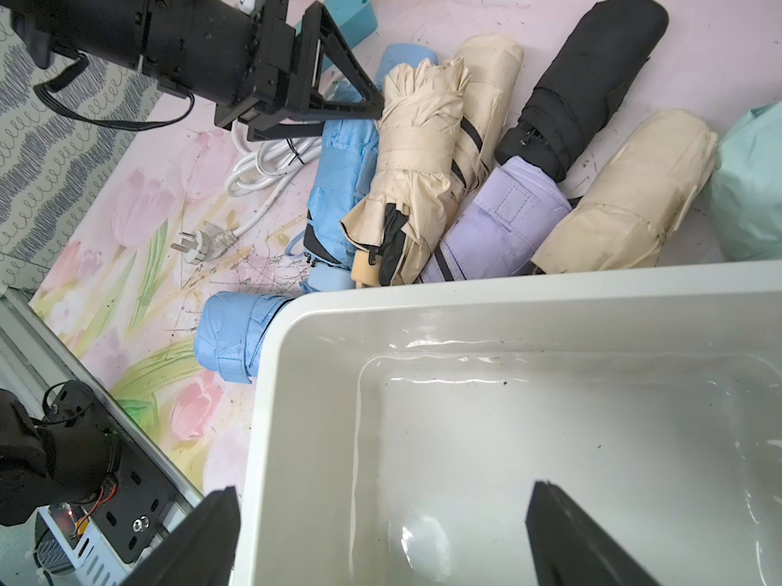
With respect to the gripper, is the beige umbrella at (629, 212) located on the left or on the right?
right
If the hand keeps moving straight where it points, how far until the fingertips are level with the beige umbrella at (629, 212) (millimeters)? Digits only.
180
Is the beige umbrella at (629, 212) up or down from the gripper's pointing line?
up
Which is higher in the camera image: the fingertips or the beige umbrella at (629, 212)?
the beige umbrella at (629, 212)
